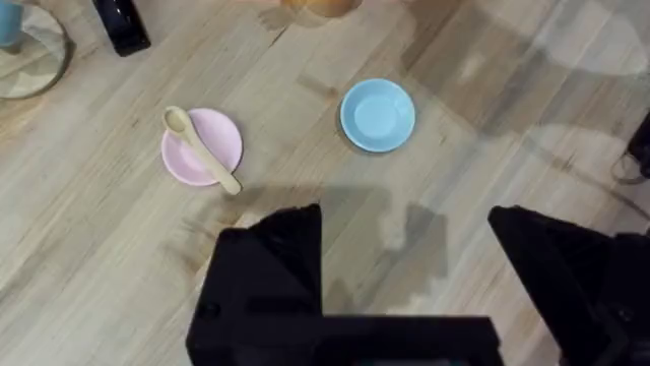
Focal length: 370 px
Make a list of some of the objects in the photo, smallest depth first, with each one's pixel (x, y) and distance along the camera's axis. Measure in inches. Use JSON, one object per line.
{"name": "black plastic object", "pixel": [121, 19], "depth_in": 14.1}
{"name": "wooden spoon", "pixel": [176, 119], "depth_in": 14.5}
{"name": "round wooden board", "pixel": [43, 55], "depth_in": 14.7}
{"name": "pink plate", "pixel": [218, 133], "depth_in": 14.9}
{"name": "blue plate", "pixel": [377, 115], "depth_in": 15.6}
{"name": "black plastic object", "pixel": [638, 148], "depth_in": 16.1}

